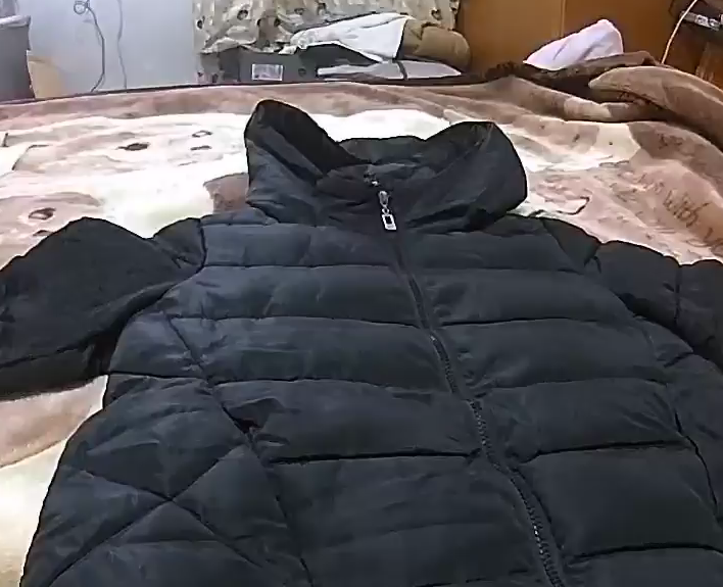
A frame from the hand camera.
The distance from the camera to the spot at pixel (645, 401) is 0.403 meters.
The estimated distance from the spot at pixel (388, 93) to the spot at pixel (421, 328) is 0.924 meters.
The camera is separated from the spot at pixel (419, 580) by 0.268 meters.
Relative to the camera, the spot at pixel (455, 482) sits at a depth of 0.324 meters.
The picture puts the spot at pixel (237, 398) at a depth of 0.367 meters.
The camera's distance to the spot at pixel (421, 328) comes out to 0.478 meters.
